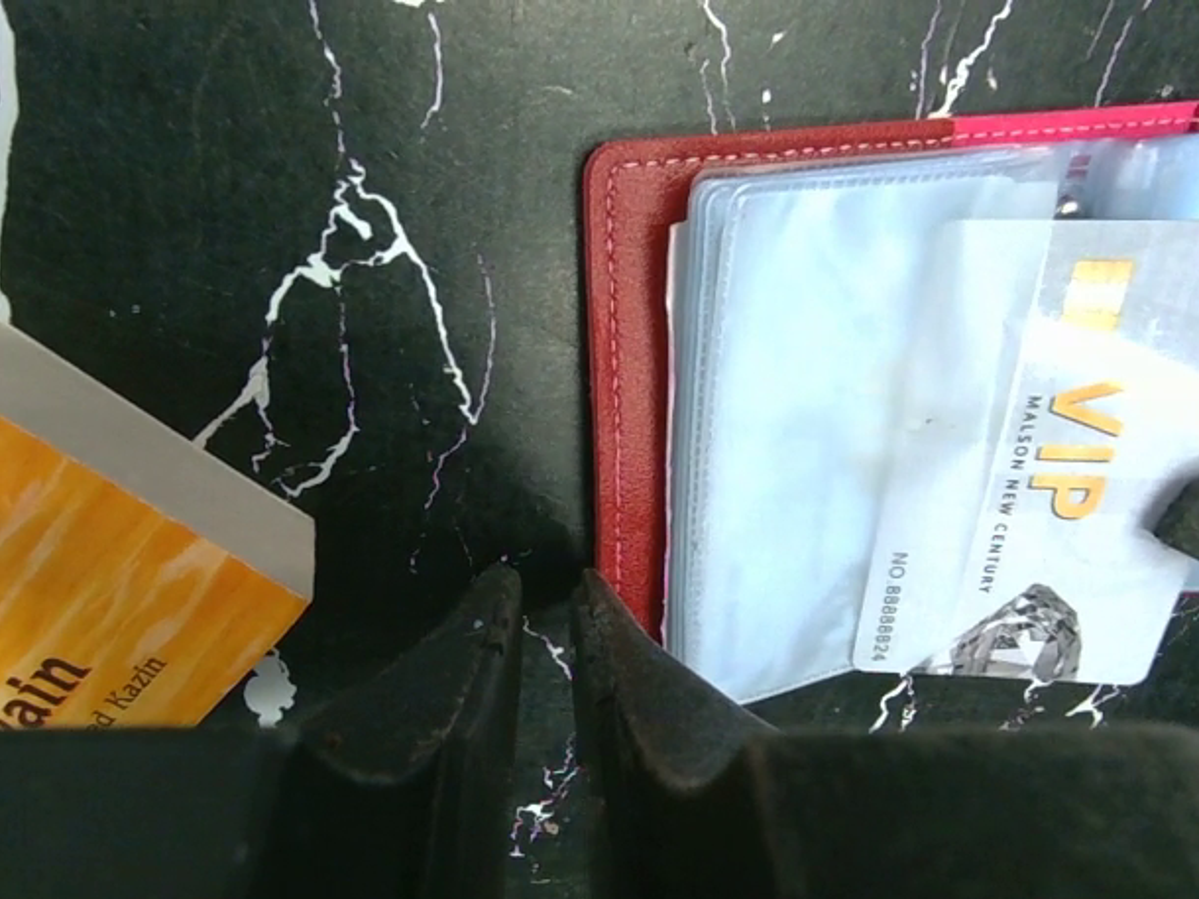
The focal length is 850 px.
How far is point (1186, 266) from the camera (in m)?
0.127
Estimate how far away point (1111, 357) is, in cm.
13.3
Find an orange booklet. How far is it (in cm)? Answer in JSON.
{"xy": [16, 569], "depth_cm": 10.5}
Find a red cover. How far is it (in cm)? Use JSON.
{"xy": [641, 172], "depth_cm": 12.1}
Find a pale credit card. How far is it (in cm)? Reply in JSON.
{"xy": [1025, 589], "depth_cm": 15.1}
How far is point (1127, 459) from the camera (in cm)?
13.9
